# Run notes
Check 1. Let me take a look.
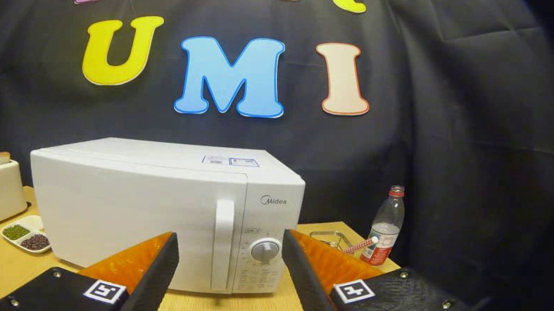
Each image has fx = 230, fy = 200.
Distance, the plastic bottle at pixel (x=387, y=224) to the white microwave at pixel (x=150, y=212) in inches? Best guess: 14.7 inches.
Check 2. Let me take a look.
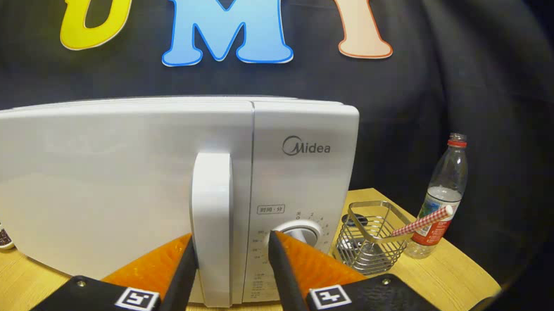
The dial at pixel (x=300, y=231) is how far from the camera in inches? Around 5.8 inches.
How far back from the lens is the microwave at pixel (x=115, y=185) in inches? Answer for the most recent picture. 4.7 inches or so.
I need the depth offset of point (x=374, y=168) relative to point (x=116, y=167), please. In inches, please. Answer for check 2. Looks like 19.2 inches.
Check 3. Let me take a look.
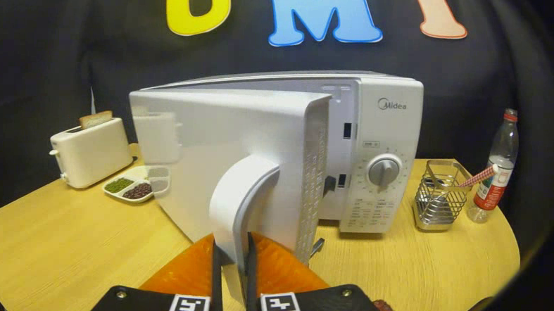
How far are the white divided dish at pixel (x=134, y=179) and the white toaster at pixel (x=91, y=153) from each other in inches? Best guess: 5.5 inches.
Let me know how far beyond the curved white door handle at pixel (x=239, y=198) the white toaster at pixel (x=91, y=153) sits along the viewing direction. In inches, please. About 12.5 inches.
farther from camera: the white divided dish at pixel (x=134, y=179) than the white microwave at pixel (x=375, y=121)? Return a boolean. true
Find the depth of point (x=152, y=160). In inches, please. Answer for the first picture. I'd say 10.3 inches.
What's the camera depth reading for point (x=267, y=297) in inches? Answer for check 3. Close to 2.9 inches.
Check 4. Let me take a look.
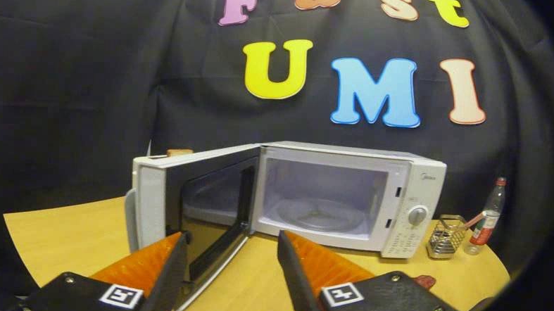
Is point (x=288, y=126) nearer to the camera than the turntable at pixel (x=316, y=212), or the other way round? the turntable at pixel (x=316, y=212)
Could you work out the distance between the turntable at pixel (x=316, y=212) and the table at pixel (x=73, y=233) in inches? It's about 23.2 inches.
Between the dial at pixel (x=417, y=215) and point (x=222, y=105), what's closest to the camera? The dial at pixel (x=417, y=215) is closest.
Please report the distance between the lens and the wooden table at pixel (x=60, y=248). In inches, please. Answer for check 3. It's 8.7 inches away.
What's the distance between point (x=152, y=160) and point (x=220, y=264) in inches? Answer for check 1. Close to 6.9 inches.
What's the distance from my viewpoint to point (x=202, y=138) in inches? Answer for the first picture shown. I'd say 26.3 inches.
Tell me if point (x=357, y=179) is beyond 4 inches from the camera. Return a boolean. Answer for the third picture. true
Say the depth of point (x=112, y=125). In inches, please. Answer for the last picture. About 32.1 inches from the camera.
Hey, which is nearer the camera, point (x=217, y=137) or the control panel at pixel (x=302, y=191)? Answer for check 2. Point (x=217, y=137) is nearer the lens.
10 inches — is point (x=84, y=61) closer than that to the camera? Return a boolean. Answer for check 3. false
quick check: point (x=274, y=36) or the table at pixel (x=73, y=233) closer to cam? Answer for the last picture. It looks like the table at pixel (x=73, y=233) is nearer.
